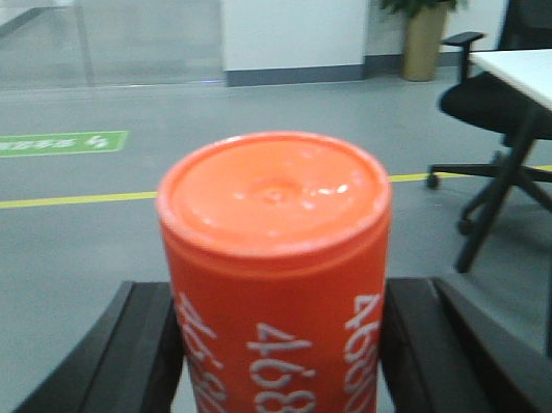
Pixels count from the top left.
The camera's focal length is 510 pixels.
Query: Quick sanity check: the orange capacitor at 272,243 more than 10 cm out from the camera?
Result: No.
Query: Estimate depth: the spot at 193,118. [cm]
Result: It's about 291.4 cm away.
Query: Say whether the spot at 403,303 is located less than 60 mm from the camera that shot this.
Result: No.
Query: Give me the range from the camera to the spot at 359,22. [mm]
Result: 3311 mm, roughly.
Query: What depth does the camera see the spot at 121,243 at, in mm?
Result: 1863 mm from the camera.
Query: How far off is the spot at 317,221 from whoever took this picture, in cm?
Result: I'd estimate 8.3 cm.
